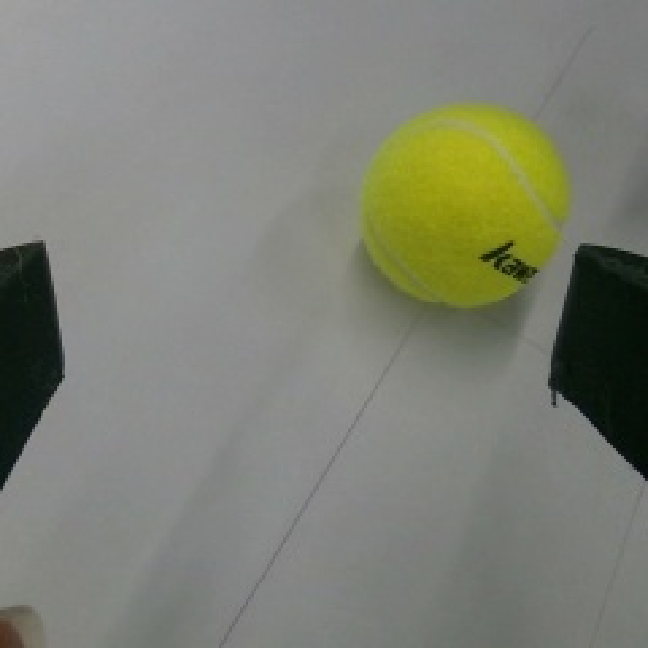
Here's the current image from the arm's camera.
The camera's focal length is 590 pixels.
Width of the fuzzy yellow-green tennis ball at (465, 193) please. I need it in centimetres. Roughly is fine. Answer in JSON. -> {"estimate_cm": 6}
